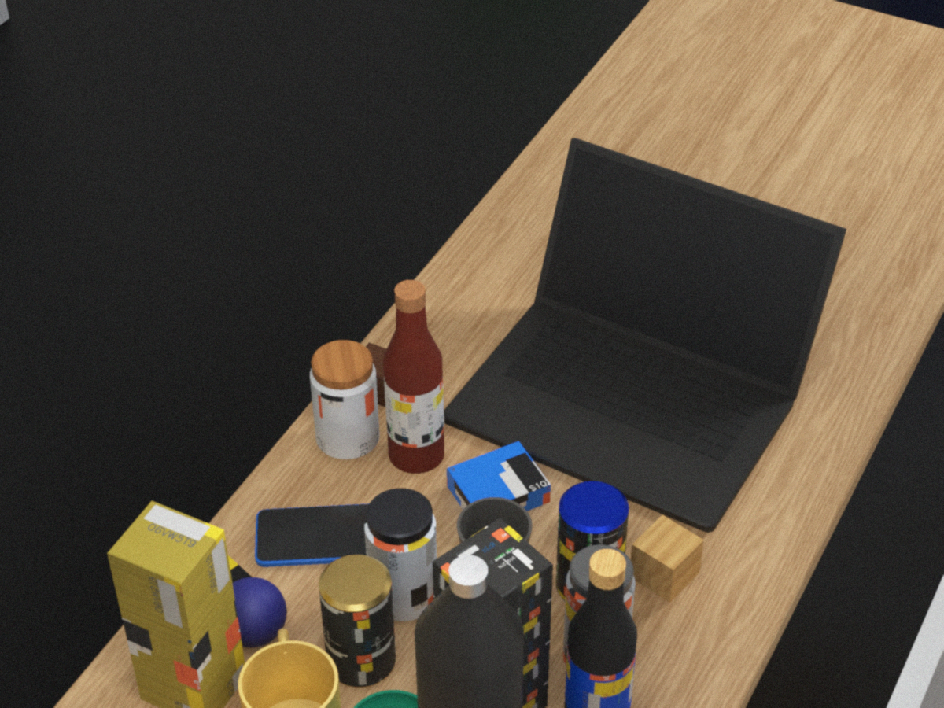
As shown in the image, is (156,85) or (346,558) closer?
(346,558)

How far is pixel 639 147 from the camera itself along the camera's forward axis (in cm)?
226.2

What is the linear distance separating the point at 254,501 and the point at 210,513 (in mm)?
1009

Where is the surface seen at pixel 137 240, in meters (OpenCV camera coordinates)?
(-0.631, -0.214, 3.305)

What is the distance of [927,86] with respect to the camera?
235.6 centimetres

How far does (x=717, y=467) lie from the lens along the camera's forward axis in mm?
1835

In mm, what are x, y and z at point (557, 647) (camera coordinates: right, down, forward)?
(82, 282, 1682)

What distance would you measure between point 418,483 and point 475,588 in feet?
1.64

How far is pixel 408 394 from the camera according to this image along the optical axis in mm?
1768

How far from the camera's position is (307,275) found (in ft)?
10.59

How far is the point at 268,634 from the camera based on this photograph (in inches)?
65.03

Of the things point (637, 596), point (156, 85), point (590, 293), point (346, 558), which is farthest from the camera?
point (156, 85)

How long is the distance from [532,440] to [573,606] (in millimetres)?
313

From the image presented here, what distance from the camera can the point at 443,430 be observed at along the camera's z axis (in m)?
1.84

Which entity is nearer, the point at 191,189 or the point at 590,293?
the point at 590,293

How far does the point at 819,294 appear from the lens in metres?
1.86

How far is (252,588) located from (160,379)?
142.9 centimetres
